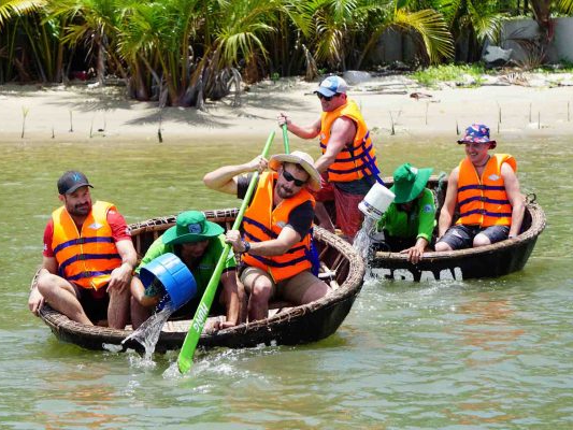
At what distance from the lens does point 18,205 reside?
2031cm

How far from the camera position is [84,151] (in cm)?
2827

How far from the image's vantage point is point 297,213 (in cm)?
1129

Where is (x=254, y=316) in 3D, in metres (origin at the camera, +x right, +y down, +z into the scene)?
(-0.19, 0.61, 11.26)

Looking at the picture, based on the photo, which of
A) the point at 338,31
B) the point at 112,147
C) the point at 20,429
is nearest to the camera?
the point at 20,429

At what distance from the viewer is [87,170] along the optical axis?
24.9 metres

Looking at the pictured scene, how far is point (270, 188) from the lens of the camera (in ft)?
37.8

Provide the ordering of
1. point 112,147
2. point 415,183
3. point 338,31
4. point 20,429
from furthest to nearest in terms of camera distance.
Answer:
point 338,31
point 112,147
point 415,183
point 20,429

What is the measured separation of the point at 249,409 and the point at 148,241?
3.74 m

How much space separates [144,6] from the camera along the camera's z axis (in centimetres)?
2989

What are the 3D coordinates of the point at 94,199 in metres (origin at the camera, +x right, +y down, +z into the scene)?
(-2.19, -0.18, 21.17)

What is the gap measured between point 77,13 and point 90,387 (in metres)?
24.1

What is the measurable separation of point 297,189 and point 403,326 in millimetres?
1666

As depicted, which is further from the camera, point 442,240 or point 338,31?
point 338,31

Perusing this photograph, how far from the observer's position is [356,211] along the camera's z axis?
48.4ft

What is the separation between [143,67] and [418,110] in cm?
510

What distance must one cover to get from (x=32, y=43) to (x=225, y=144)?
7.49 m

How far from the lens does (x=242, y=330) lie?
10.7 meters

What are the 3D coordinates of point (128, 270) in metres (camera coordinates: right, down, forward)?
(-0.93, 0.33, 11.02)

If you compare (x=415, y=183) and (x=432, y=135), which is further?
(x=432, y=135)

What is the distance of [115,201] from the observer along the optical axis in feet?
68.4

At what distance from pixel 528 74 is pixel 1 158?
13.0 m

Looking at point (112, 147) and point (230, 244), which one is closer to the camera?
point (230, 244)
